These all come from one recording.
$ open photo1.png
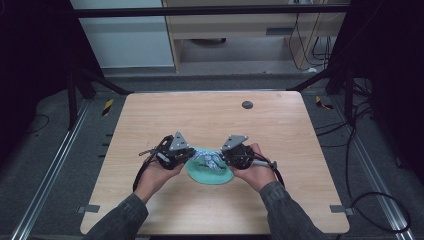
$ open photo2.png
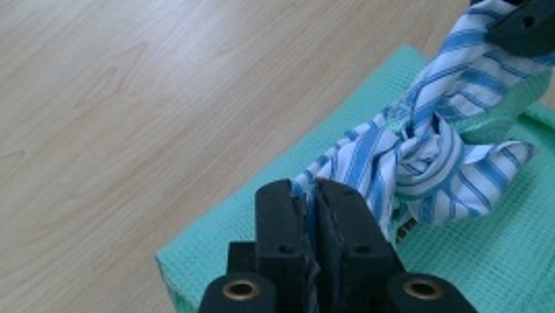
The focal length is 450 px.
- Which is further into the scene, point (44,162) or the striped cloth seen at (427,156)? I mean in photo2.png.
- point (44,162)
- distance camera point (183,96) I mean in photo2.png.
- 0.26 m
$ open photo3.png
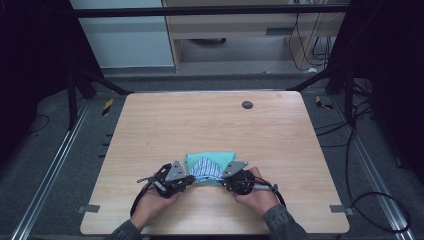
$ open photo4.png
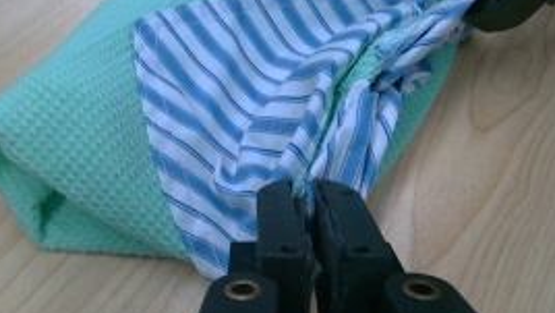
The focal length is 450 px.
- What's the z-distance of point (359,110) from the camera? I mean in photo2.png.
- 0.22 m
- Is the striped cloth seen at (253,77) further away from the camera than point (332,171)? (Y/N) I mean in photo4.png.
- Y
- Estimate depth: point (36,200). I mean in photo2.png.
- 0.23 m
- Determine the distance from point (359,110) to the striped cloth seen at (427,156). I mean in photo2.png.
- 0.08 m
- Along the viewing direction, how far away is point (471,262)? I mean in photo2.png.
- 0.18 m
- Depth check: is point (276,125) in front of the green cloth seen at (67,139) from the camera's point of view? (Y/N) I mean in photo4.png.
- N
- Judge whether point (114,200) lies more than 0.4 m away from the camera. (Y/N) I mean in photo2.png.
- N
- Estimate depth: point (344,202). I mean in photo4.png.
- 0.09 m
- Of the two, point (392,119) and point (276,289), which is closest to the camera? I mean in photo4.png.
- point (276,289)
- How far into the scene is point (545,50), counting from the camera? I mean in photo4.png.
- 0.17 m
